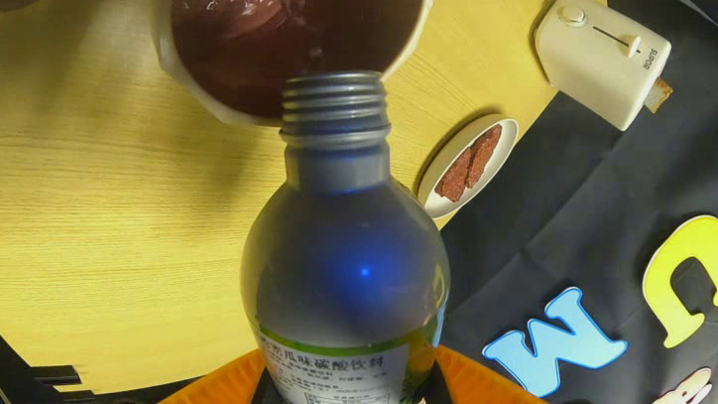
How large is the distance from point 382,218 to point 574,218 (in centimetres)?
71.2

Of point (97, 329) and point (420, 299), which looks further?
point (97, 329)

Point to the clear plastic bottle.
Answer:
(345, 265)

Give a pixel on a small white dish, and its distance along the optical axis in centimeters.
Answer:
[468, 163], 44.3 centimeters

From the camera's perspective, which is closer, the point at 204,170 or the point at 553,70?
the point at 204,170

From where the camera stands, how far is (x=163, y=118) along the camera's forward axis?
0.168 m

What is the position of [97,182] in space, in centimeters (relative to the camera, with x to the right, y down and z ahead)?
(-17.0, -1.8, 16.1)

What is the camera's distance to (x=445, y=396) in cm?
9.1

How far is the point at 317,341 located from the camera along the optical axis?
75mm

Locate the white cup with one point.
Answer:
(295, 6)

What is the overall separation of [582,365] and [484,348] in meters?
0.287

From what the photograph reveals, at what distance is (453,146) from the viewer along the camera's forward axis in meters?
0.372

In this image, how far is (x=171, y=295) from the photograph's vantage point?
0.272 metres

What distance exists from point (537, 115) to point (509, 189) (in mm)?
218

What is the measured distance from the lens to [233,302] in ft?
1.146

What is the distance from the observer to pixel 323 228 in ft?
0.246

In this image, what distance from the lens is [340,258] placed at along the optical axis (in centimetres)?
7.3

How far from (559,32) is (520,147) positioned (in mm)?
420

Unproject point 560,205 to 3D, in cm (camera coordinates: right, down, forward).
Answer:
(45.1, 0.4, 62.8)

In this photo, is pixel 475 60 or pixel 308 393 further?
pixel 475 60

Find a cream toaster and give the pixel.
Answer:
(600,59)
